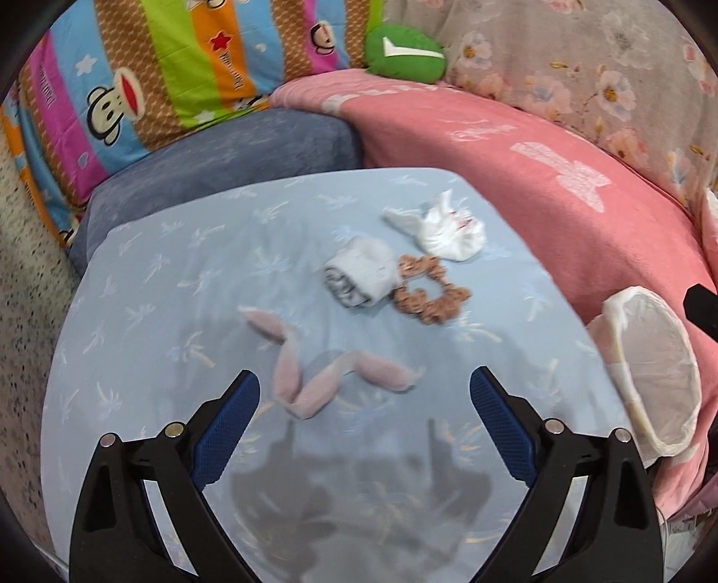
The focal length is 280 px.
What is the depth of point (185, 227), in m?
0.325
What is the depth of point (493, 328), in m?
0.235
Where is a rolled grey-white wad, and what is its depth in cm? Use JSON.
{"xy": [361, 278], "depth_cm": 22.1}
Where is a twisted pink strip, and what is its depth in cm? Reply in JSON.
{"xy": [313, 381], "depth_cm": 17.6}
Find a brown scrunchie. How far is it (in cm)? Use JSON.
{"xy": [428, 294], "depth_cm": 25.7}
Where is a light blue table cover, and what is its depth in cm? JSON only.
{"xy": [148, 314], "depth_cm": 23.3}
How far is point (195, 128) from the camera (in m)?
0.631
